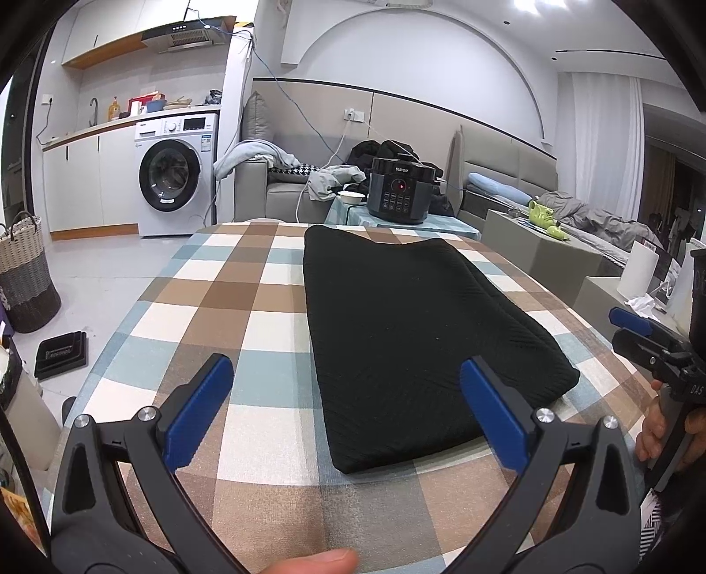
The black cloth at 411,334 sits 279 millimeters from the camera.
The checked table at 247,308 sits 309 millimeters from the camera.
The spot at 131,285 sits 1274 millimeters from the camera.
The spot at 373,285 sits 365 millimeters from the camera.
